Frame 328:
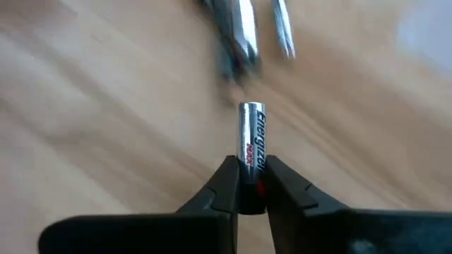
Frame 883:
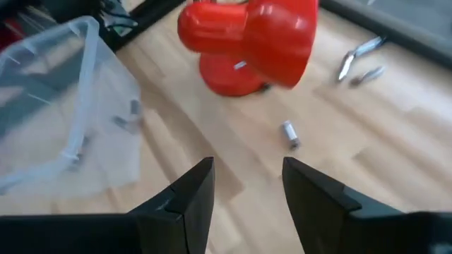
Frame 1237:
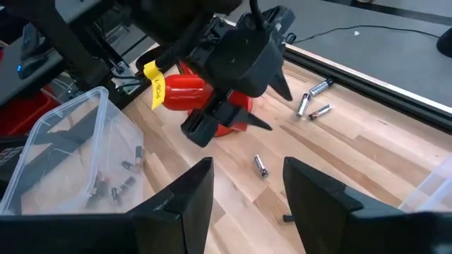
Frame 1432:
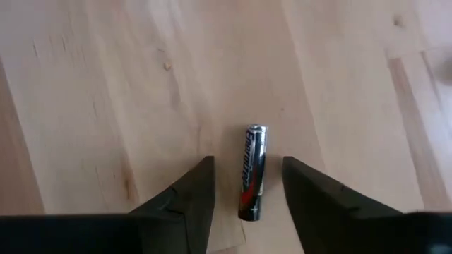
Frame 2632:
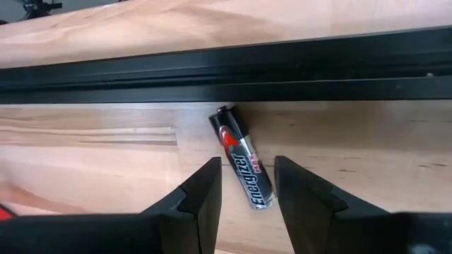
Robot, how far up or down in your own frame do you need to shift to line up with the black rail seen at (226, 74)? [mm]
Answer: It's 45 millimetres up.
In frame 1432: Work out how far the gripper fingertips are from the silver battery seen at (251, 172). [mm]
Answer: It measures 16 millimetres.
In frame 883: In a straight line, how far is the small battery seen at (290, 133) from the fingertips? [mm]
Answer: 244 millimetres, roughly.
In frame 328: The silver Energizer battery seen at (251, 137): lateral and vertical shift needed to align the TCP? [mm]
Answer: Translate 2 millimetres left and 18 millimetres up.
